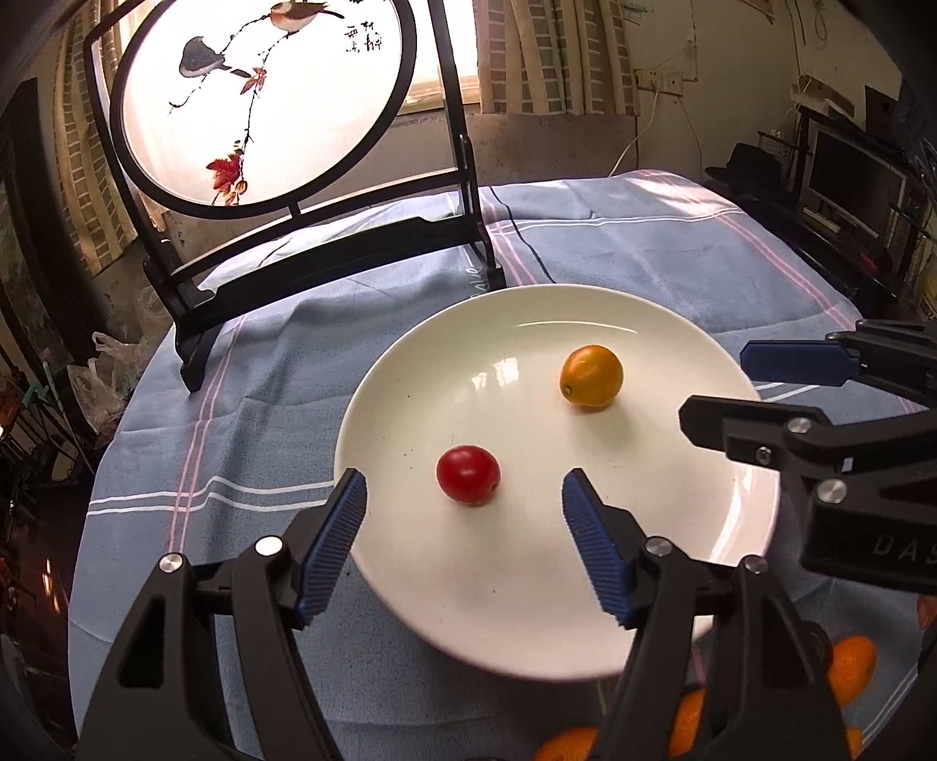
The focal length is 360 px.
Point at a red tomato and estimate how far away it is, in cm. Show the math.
Position in the image: (467, 483)
Edge pixels: (439, 459), (497, 488)
Apparent size = sqrt((497 - 439)**2 + (488 - 459)**2) = 65 px
True size ~ 3.3 cm
Depth = focal length * true size / apparent size = 360 * 3.3 / 65 = 18.3 cm
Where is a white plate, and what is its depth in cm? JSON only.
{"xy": [674, 527], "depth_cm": 15.6}
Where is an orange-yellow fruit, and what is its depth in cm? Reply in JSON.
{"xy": [590, 375], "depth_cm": 19.9}
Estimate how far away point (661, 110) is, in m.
0.75
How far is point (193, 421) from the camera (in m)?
0.27
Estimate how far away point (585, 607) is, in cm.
13.9
